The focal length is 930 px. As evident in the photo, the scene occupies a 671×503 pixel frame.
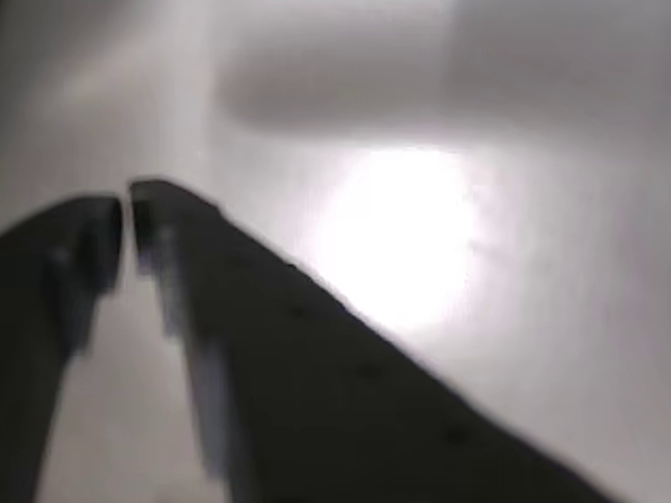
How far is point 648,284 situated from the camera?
119 mm

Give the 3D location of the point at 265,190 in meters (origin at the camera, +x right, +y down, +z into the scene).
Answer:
(-0.010, -0.009, 0.138)

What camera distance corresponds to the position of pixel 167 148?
0.141 metres

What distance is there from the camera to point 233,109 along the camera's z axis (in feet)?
0.434

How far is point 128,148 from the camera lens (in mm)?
144

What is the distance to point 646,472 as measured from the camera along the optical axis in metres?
0.136

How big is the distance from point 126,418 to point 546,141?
109 mm

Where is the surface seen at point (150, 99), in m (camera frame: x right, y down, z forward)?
(-0.028, -0.023, 0.137)

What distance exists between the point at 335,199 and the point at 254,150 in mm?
14

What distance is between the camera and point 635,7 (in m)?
0.100

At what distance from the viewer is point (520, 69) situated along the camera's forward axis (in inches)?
4.37

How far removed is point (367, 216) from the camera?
0.436 ft

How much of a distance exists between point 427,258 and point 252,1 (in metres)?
0.044

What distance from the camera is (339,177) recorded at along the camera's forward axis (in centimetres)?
13.2

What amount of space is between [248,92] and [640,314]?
64mm

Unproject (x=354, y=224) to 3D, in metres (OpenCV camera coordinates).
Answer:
(0.003, -0.004, 0.135)
